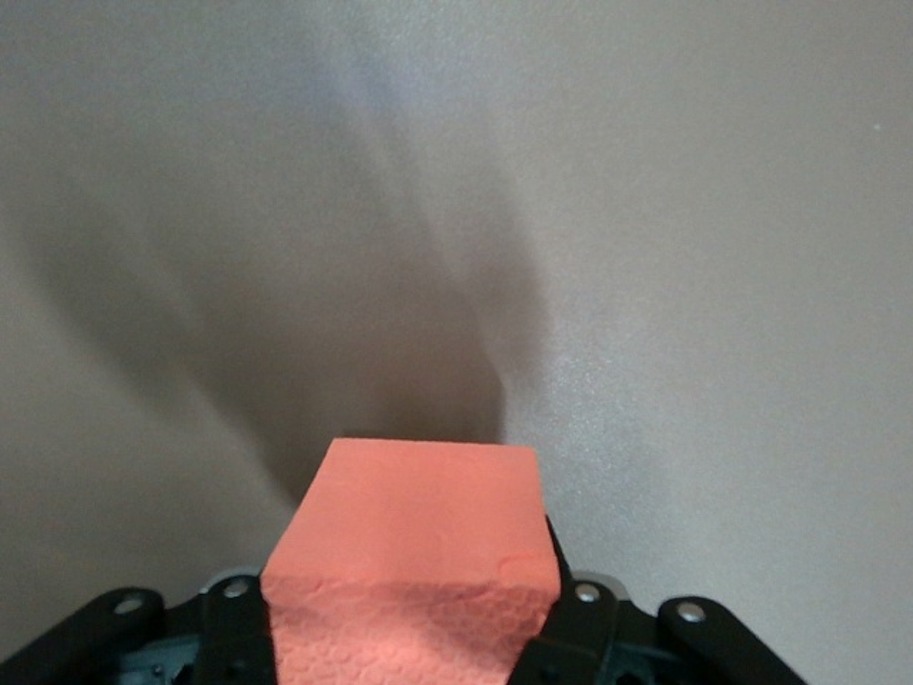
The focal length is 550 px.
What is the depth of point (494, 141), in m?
0.155
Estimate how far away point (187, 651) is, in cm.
10.3
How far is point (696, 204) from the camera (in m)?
0.163
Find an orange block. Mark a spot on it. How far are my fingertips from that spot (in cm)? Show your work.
Where the fingertips would meet: at (426, 557), depth ≈ 16.4 cm
Orange block: at (410, 571), depth ≈ 11.0 cm
Forward = object depth − fingertip depth = 11.0 − 16.4 = -5.4 cm
Right of the fingertips ≈ 0.0 cm
Down from the fingertips ≈ -1.8 cm
Straight-line distance = √(forward² + right² + down²) = √((-5.4)² + 0.0² + (-1.8)²) = 5.7 cm
